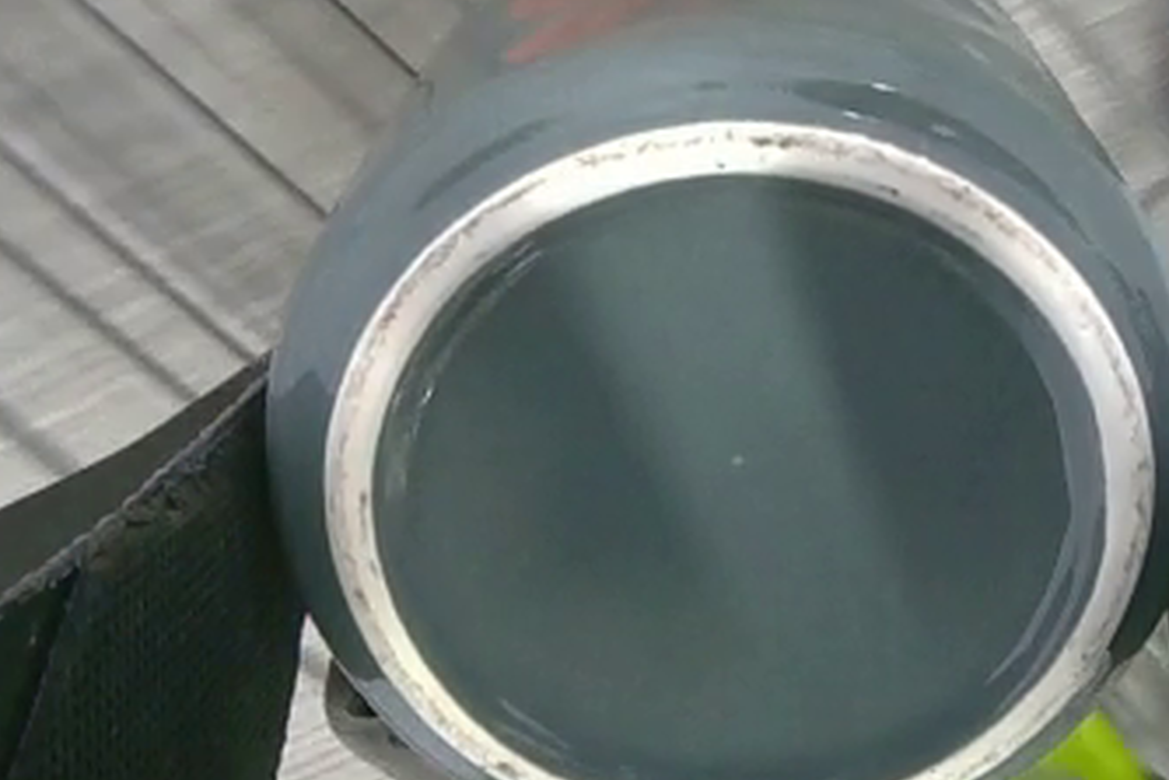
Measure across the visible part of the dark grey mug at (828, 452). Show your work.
True size ≈ 7.9 cm
Endpoints: (381, 147), (1127, 657)
Apparent size = sqrt((1127 - 381)^2 + (657 - 147)^2) = 904 px
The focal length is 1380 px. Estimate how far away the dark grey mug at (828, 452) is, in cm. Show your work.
Depth = focal length * true size / apparent size = 1380 * 7.9 / 904 = 12.1 cm
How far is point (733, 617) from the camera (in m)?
0.118
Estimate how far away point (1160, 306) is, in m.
0.115
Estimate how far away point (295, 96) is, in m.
0.264
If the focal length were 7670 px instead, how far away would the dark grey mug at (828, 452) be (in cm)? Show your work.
Depth = focal length * true size / apparent size = 7670 * 7.9 / 904 = 67.0 cm
